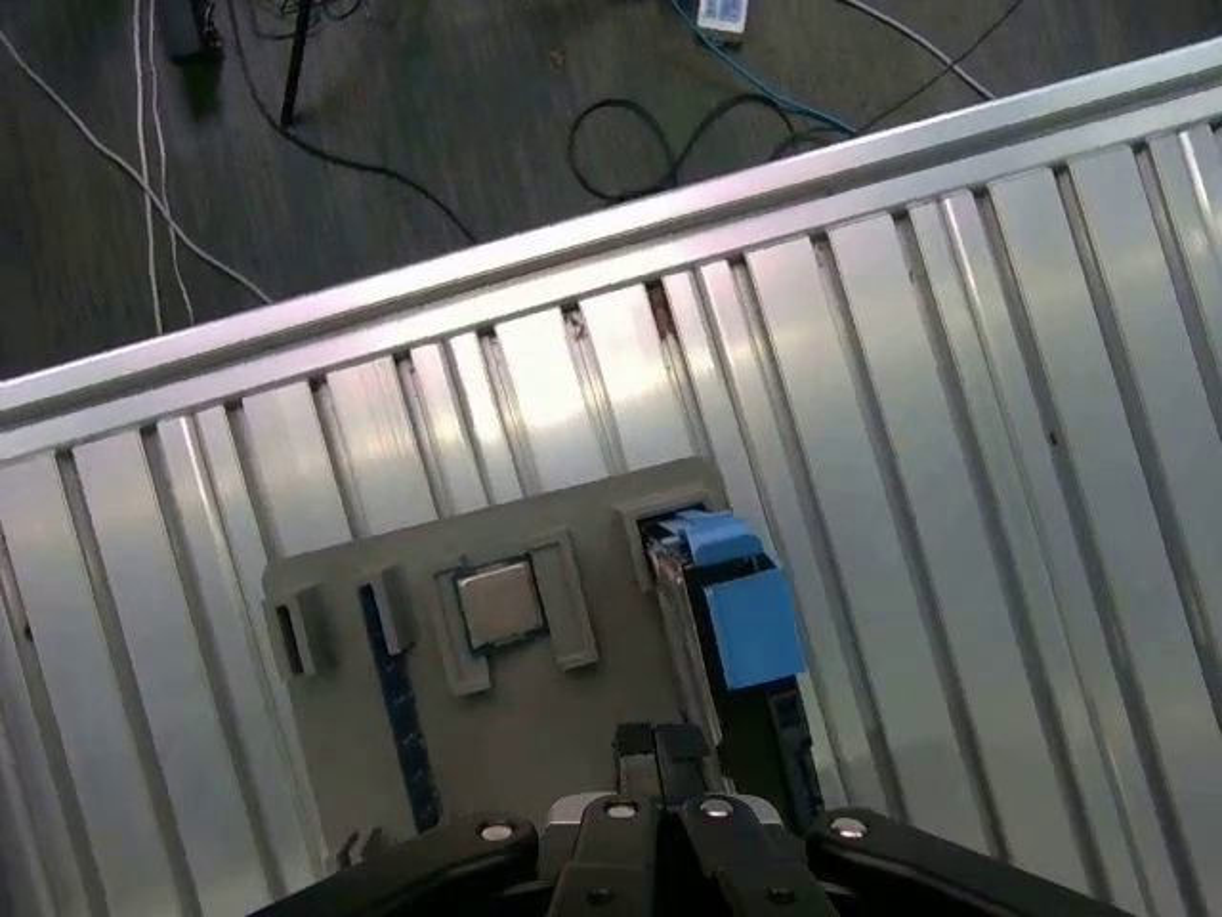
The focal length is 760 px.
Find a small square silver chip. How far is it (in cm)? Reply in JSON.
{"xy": [501, 604], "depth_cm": 32.5}
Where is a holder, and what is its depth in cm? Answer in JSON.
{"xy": [537, 734], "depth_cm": 33.2}
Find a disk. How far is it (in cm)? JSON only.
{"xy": [736, 608], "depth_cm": 18.6}
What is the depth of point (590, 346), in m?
0.352
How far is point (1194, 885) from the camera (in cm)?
34.6
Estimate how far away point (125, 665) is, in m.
0.342
